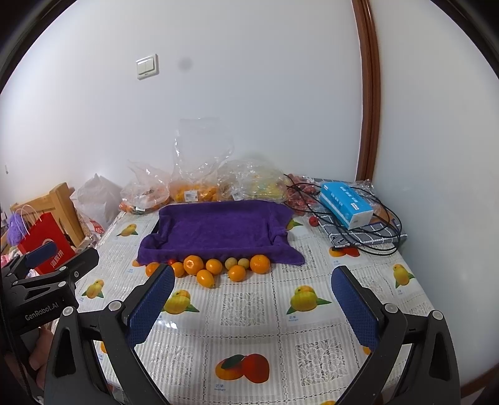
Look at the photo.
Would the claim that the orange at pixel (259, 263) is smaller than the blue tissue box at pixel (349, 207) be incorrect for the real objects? No.
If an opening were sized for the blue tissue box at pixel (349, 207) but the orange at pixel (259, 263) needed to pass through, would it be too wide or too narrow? Too wide.
